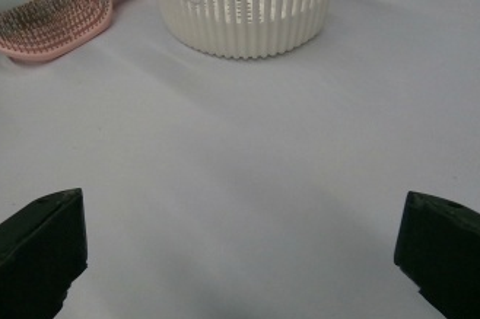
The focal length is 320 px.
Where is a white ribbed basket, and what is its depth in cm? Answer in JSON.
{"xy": [231, 28], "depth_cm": 22.5}
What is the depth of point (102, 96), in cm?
24.1
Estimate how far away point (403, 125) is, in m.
0.19
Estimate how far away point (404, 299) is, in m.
0.13
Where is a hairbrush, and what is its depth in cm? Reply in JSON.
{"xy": [40, 29], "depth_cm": 29.8}
